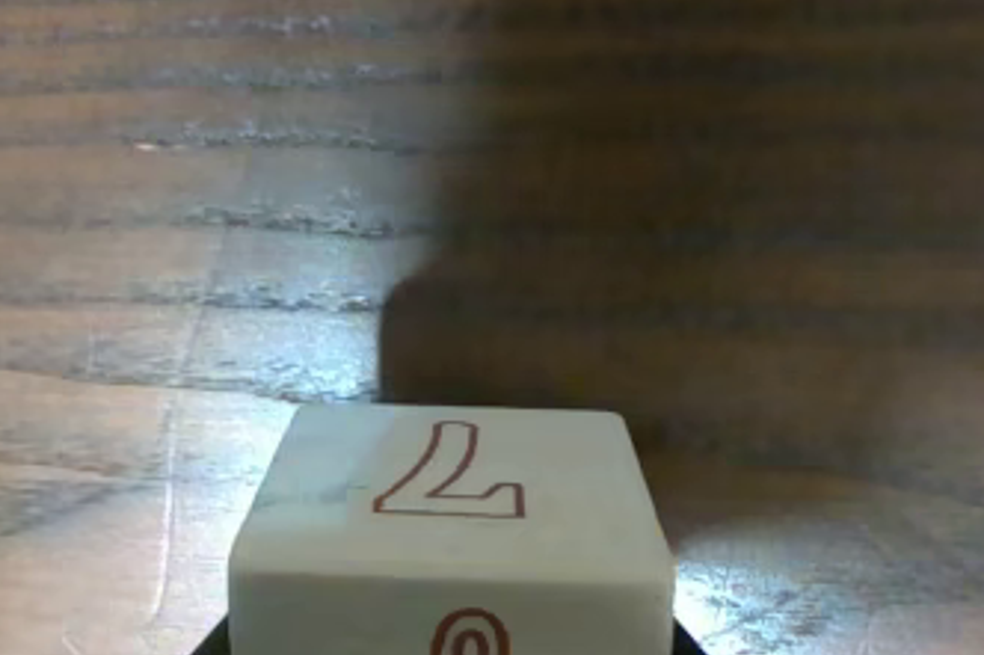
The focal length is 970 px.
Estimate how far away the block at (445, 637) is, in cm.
7.1
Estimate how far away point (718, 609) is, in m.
0.105
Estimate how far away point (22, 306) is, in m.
0.110
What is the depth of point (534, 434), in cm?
9.1
